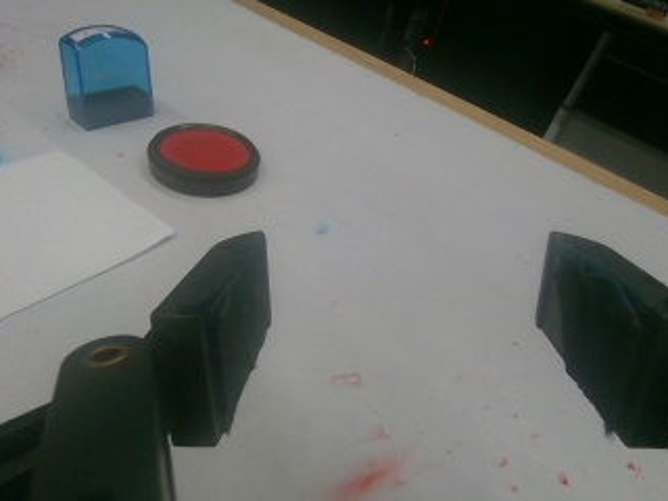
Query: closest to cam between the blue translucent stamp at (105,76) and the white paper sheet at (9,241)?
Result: the white paper sheet
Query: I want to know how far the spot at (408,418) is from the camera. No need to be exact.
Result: about 195 mm
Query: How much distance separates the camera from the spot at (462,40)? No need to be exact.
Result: about 1707 mm
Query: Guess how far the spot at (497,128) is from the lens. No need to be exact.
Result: about 507 mm
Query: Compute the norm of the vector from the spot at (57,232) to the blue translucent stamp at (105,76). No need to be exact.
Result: about 121 mm
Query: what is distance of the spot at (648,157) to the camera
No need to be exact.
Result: about 1402 mm
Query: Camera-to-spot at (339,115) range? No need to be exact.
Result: about 408 mm
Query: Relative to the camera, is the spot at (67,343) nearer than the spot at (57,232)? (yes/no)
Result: yes
